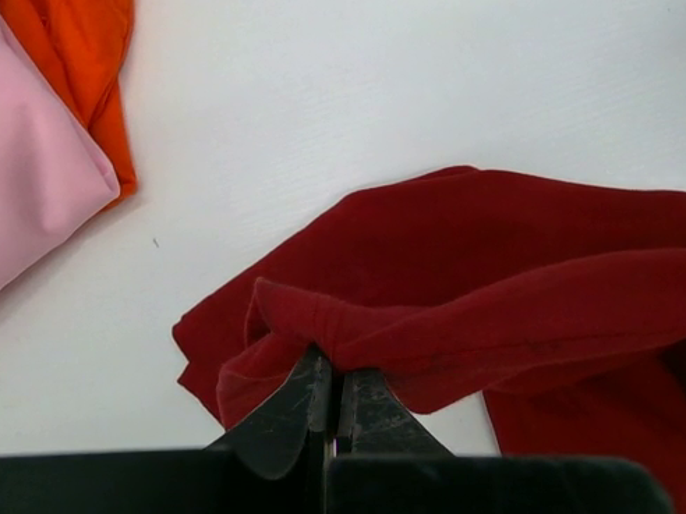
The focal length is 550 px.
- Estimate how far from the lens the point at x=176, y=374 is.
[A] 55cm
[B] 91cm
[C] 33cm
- C
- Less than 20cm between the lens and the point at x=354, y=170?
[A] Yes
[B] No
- B
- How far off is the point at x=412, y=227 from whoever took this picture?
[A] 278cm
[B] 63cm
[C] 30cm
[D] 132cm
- C
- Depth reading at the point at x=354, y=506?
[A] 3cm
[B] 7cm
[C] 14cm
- A
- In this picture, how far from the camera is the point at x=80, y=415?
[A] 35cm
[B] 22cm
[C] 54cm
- A
